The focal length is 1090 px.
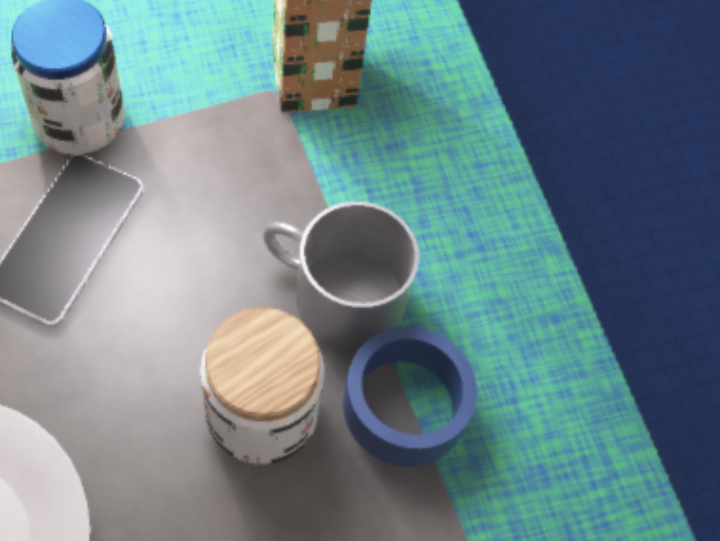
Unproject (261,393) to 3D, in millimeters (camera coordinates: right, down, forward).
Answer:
(-69, 86, 766)

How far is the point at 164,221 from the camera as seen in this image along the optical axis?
3.092 feet

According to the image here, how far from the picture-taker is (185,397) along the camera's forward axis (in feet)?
2.87

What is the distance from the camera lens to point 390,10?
1069mm

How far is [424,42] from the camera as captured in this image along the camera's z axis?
3.459 ft

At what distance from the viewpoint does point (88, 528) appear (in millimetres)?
798

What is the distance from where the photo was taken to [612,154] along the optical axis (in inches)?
69.09

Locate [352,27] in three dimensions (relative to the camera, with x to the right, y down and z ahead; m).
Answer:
(-0.006, -0.202, 0.905)

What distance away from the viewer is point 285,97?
980 millimetres

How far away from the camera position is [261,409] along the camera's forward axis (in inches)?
29.96

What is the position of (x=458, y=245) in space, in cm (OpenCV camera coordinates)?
(8.3, -2.2, 96.0)

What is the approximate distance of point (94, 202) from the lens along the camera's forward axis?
3.068 ft
